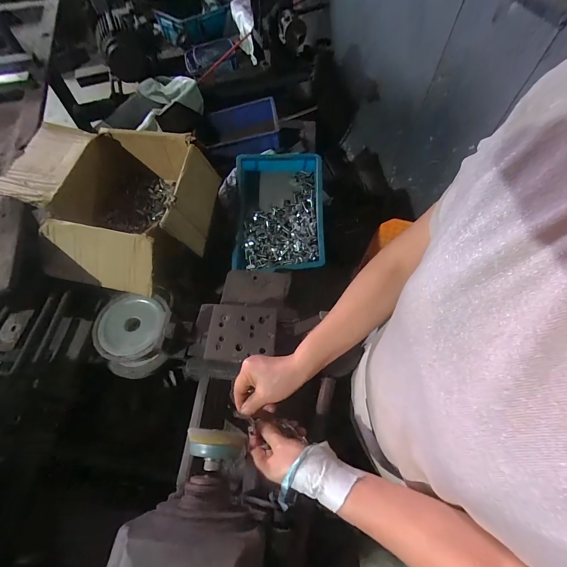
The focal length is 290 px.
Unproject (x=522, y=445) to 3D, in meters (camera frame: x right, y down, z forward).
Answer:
(0.131, 0.088, 0.159)

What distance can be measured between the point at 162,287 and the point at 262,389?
500mm

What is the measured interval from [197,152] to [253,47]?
0.881 metres

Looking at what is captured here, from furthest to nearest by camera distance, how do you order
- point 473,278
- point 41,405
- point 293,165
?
point 293,165 → point 41,405 → point 473,278

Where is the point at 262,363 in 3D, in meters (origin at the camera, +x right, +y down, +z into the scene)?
(-0.028, 0.108, 0.393)

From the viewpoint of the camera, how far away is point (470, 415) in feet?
0.592

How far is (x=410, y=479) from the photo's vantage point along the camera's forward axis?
34.1cm

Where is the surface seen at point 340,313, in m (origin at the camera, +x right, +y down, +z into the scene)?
(0.076, 0.039, 0.385)

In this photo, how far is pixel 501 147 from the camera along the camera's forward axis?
0.204m

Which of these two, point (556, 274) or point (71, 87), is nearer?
point (556, 274)

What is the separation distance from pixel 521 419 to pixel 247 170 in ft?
2.922

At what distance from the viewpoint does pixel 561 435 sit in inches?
6.00

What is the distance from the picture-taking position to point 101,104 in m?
1.288

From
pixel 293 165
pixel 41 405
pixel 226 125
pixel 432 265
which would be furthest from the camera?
pixel 226 125

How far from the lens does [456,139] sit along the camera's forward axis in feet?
3.682

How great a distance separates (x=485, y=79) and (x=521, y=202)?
3.747 ft

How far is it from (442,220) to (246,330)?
332 mm

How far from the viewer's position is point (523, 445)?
159mm

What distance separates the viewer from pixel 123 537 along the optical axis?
0.286m

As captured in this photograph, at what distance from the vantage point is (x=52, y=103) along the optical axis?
4.174 ft

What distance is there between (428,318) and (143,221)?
82.7 cm

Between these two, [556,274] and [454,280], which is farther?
[454,280]

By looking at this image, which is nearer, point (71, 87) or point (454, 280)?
point (454, 280)
